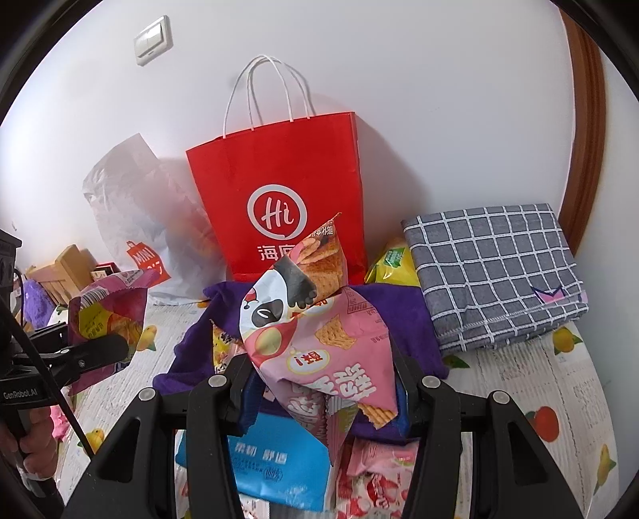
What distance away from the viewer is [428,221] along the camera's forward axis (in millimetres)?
372

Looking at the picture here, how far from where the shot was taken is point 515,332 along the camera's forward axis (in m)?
0.245

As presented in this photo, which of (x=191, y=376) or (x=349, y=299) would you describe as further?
(x=191, y=376)

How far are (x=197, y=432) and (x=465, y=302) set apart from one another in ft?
1.088

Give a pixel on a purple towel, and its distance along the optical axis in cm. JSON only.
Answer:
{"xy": [399, 311], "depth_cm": 32.9}

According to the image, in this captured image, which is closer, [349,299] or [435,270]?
[349,299]

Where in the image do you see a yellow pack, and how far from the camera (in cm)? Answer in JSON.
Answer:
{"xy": [393, 263], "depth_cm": 36.9}

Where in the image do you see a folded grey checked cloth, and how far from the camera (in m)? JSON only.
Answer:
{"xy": [495, 272], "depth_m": 0.319}

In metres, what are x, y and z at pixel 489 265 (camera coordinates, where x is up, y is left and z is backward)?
(0.010, -0.259, -0.327)

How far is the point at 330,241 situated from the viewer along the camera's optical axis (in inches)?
3.69

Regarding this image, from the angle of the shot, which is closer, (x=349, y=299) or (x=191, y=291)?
(x=349, y=299)

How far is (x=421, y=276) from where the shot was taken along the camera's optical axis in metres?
0.330

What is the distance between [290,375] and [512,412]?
0.251 feet

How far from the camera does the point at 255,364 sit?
0.270ft

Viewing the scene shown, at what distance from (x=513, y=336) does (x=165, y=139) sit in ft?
2.147

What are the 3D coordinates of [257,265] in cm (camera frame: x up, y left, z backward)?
(1.0, 10.9, -38.7)

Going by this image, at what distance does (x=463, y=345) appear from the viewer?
257mm

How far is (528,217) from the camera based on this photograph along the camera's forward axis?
330 mm

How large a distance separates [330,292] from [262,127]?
0.250 m

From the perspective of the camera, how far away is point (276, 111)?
0.320 m
